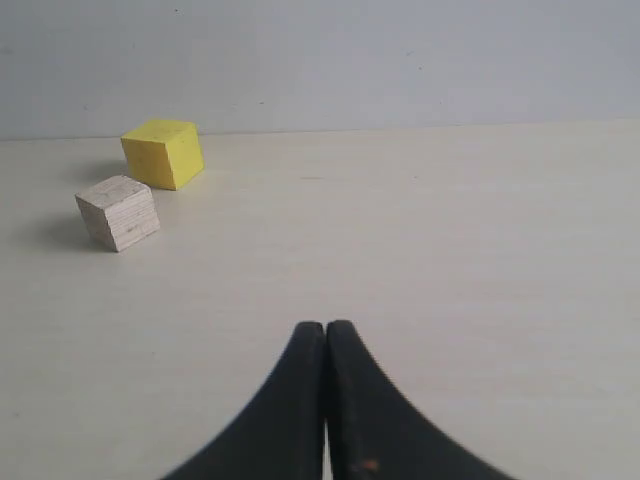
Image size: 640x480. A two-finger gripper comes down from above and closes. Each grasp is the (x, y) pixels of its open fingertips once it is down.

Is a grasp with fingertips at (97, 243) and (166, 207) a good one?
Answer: Yes

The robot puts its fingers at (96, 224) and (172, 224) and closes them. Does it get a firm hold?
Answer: No

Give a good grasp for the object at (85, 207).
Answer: [[91, 241], [159, 202]]

